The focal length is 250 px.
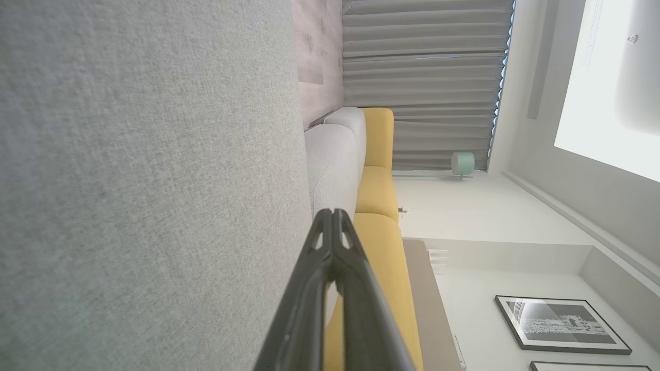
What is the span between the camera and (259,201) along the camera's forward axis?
229 millimetres

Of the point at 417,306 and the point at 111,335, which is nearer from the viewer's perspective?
the point at 111,335

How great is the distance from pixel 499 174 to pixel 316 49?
9.981 ft

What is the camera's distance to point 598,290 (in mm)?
1732

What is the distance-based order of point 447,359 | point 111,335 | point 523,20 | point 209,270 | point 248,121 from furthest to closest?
point 523,20 → point 447,359 → point 248,121 → point 209,270 → point 111,335

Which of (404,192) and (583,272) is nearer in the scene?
(583,272)

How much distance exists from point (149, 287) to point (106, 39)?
0.115m

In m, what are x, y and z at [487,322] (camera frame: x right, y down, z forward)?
(1.022, 0.819, 1.592)

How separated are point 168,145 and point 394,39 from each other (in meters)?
3.826

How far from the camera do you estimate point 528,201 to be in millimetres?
2629

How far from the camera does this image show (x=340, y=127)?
4.943 ft

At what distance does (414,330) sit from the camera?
0.954 m

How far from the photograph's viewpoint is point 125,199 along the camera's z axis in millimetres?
112

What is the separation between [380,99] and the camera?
11.627ft

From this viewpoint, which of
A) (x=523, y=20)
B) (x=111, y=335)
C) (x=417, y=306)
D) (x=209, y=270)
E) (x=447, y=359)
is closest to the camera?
(x=111, y=335)

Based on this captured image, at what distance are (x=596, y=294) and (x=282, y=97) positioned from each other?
2.581 metres

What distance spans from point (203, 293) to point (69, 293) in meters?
0.076

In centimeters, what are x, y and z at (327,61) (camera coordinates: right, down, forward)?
(-2.0, -127.3, 236.0)

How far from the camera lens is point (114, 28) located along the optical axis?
103 millimetres

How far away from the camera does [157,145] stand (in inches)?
4.98

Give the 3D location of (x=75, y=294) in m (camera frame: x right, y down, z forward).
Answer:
(-0.101, 0.039, 0.094)

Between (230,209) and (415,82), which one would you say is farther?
(415,82)

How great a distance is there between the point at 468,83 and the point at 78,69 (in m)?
3.998
